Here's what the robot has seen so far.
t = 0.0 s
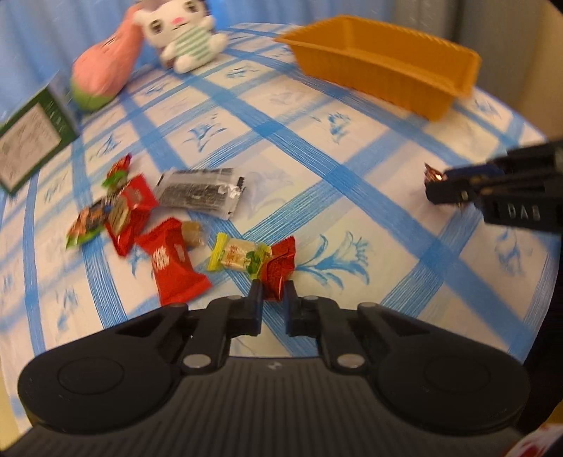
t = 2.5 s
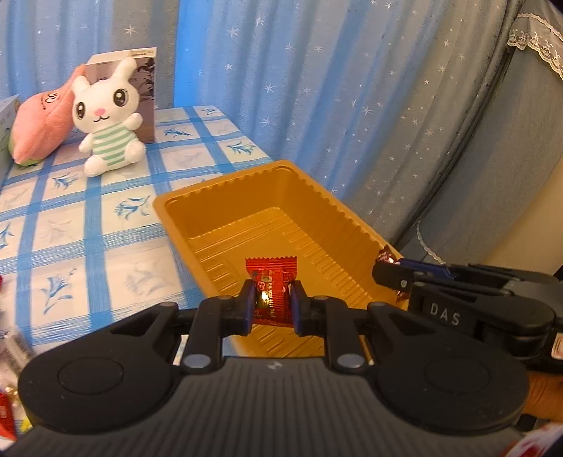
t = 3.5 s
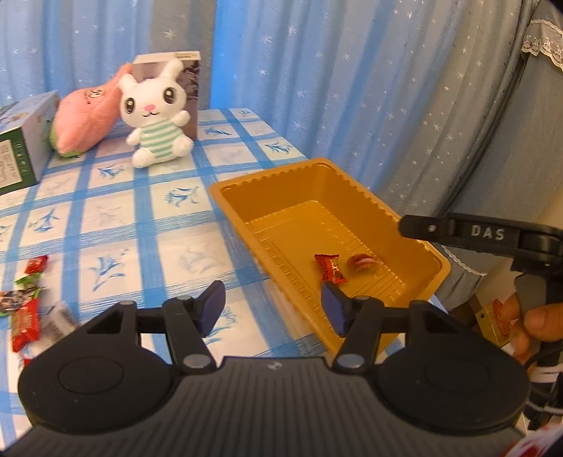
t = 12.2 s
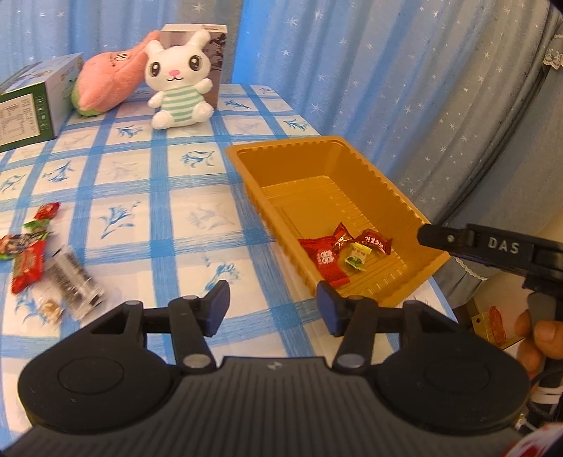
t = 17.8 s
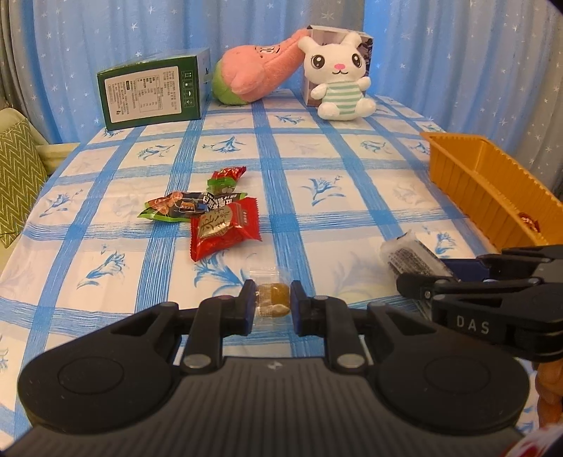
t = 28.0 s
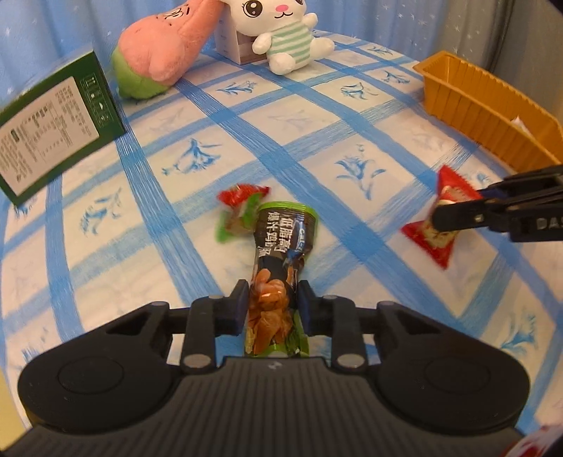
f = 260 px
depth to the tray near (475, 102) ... 21.9 cm.
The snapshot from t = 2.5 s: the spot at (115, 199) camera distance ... 34.8 cm.
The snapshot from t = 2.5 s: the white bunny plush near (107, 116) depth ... 32.8 cm.
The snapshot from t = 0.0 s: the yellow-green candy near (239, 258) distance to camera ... 19.0 cm.
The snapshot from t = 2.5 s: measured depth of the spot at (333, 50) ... 58.5 cm.
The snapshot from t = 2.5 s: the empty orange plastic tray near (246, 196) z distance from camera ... 36.5 cm.
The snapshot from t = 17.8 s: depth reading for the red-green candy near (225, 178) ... 27.4 cm.
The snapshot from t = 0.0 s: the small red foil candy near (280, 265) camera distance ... 16.2 cm.
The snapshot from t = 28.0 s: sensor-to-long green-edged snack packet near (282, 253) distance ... 16.3 cm.
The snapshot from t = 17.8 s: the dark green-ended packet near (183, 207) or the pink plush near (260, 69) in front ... The dark green-ended packet.
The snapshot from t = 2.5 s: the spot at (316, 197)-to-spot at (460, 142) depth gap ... 53.0 cm.
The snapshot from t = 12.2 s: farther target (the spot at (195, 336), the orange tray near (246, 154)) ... The orange tray near (246, 154).
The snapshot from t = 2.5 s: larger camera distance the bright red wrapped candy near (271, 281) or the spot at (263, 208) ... The spot at (263, 208).
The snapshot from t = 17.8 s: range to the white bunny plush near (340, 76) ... 42.3 cm.
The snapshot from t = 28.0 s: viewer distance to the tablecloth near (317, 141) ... 26.3 cm.
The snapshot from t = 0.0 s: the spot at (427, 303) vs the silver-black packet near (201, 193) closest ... The spot at (427, 303).
